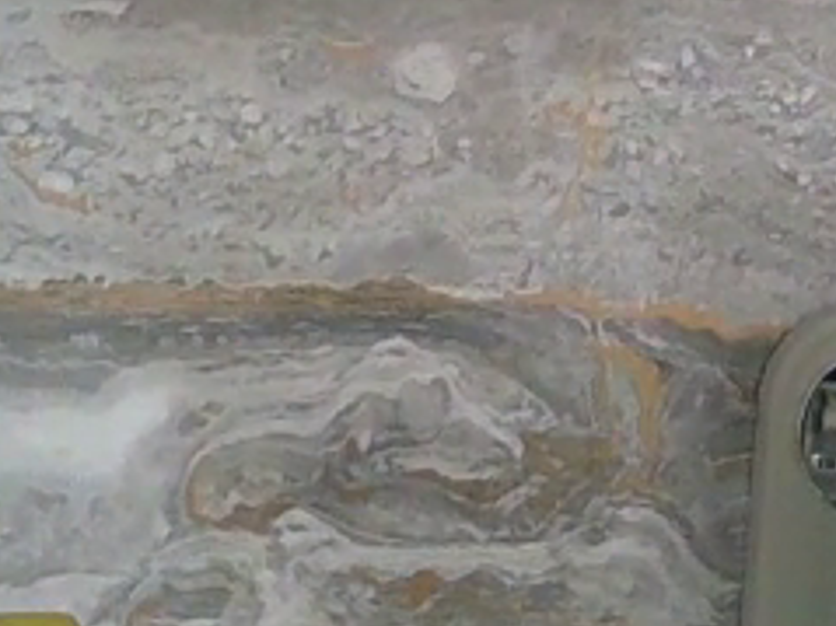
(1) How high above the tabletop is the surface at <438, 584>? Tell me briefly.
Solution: It's 0.0 cm up.
